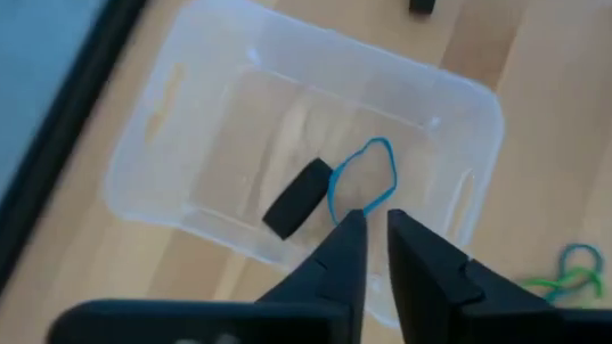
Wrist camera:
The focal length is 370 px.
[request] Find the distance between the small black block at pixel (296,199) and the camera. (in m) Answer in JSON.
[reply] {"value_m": 0.256}
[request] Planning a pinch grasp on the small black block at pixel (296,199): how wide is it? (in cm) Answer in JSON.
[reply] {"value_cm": 2.5}
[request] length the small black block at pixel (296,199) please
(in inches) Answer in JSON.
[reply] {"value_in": 2.4}
